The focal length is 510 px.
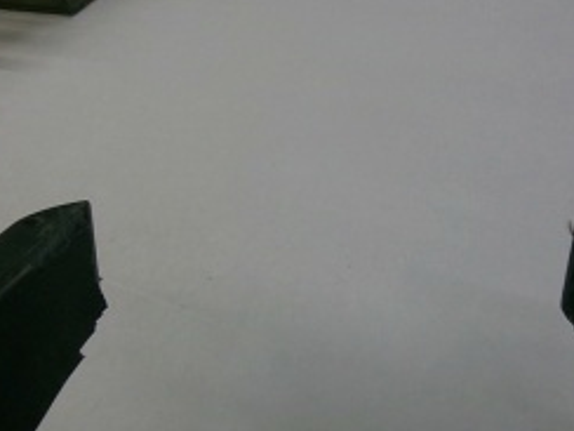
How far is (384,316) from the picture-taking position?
0.505 ft

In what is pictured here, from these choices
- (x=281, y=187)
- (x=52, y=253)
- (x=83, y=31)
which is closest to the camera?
(x=52, y=253)

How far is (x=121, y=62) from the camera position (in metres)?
0.274

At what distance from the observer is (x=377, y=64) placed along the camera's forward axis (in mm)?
243

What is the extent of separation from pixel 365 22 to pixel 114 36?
0.146 metres

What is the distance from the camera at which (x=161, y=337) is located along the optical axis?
0.157 m

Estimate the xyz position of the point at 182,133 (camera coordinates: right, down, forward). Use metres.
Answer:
(-0.046, -0.037, 0.224)

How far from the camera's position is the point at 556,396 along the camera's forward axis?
13.3cm

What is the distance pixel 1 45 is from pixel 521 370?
0.327 metres

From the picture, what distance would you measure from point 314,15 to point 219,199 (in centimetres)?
14.4

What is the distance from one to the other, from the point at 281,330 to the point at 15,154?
155 millimetres

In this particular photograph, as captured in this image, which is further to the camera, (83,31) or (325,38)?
(83,31)

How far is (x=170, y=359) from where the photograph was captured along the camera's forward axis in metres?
0.152

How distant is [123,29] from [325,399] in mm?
252

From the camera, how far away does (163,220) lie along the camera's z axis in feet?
0.625

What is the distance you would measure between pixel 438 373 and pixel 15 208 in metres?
0.169

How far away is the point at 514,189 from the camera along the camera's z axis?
0.181 meters

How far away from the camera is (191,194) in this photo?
0.649ft

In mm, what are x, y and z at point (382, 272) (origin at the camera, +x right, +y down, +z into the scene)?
(30, 18, 165)

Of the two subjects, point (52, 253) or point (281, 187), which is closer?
point (52, 253)

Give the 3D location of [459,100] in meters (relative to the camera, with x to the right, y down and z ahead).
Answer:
(0.074, -0.050, 0.218)

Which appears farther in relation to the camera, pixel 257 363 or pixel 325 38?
pixel 325 38

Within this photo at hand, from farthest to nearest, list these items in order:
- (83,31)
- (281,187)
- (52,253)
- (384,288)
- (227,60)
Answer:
(83,31) > (227,60) > (281,187) > (384,288) > (52,253)
